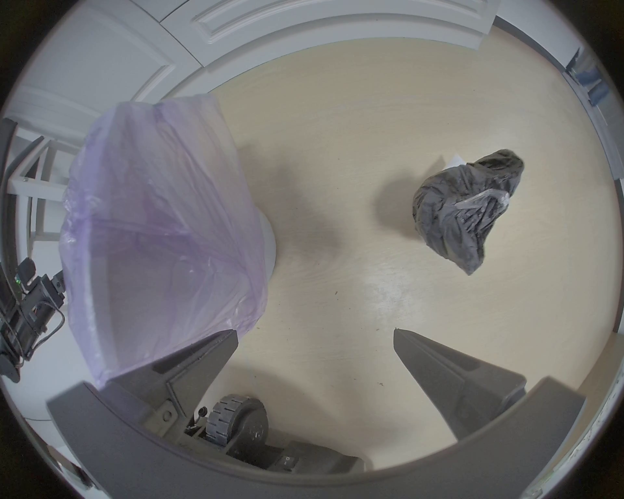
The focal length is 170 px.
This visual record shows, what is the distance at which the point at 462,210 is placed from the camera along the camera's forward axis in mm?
94

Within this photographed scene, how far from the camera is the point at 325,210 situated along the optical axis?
256 millimetres

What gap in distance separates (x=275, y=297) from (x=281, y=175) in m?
0.21

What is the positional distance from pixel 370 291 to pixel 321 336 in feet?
0.34

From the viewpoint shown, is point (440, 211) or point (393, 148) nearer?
point (440, 211)

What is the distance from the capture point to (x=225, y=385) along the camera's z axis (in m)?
0.30

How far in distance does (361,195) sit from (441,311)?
0.22 meters

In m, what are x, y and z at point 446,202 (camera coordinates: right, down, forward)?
(0.104, -0.037, 0.106)

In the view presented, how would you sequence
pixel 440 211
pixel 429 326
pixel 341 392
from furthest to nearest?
pixel 341 392
pixel 429 326
pixel 440 211

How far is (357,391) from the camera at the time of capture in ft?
0.79

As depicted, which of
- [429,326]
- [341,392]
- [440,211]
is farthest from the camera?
[341,392]

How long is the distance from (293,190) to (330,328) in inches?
9.08

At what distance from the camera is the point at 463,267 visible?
94 mm

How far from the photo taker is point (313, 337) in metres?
0.26

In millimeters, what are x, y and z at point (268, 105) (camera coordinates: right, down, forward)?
(-92, -305, 282)

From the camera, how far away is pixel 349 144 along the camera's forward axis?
247mm

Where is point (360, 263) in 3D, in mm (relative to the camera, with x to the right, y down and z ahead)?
(72, 19, 244)

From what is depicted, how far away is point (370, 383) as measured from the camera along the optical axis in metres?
0.23

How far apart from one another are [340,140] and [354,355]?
357mm

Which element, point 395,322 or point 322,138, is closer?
point 395,322

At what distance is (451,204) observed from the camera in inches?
3.97

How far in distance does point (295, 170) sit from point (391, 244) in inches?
7.64
